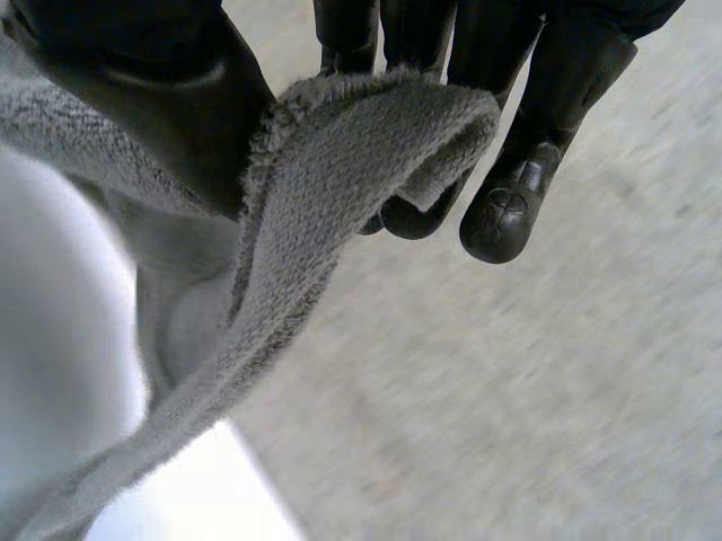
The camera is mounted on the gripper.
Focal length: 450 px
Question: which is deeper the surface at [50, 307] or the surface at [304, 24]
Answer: the surface at [304, 24]

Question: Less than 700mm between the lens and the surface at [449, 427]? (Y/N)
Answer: Y

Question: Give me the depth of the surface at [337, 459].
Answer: 547mm

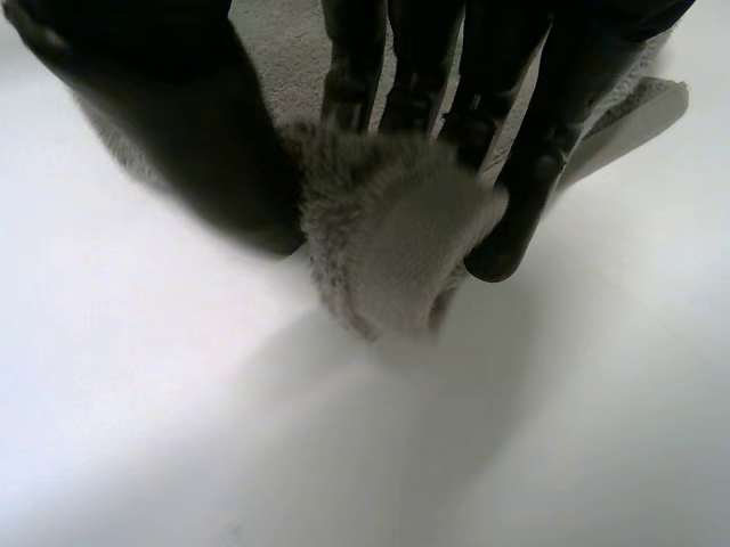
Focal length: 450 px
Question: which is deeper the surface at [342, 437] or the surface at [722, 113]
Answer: the surface at [722, 113]

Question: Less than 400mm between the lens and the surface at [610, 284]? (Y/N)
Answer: Y

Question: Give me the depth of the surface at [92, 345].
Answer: 168mm

